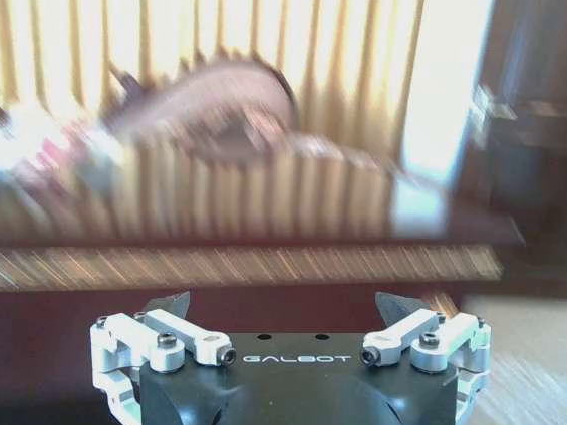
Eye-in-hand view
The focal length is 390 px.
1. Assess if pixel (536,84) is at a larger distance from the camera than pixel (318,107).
no
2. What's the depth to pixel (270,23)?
roughly 7.7 feet
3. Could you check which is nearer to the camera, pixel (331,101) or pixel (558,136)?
pixel (558,136)
